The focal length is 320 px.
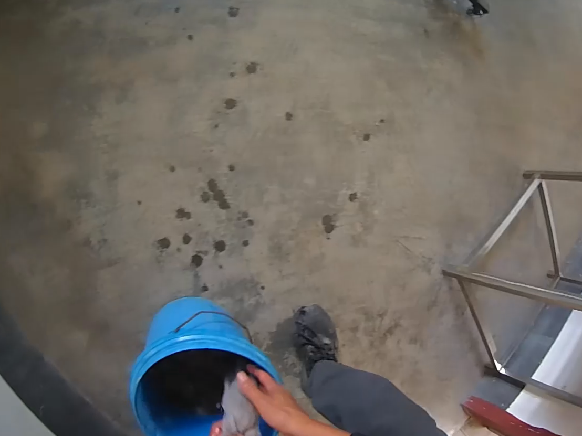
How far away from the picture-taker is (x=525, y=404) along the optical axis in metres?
0.82

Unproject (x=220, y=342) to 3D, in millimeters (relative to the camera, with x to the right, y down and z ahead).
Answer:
(-111, 179, 444)

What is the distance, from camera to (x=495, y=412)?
2.881 feet

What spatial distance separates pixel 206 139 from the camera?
65.5 cm

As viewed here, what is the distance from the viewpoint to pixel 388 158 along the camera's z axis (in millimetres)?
816

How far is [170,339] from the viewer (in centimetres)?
43.3

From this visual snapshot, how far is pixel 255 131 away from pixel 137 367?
0.52m

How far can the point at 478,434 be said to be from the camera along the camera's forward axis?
110.4 cm

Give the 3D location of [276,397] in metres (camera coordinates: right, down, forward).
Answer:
(-0.034, 0.241, 0.393)

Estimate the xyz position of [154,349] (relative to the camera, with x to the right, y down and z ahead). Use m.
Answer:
(-0.214, 0.188, 0.422)

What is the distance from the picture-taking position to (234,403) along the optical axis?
413mm

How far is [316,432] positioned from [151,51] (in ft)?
2.48

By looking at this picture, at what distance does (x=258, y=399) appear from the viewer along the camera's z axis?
1.276ft

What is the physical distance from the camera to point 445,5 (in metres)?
0.83

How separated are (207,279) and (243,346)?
24.9 centimetres

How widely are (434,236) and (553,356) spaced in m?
0.80
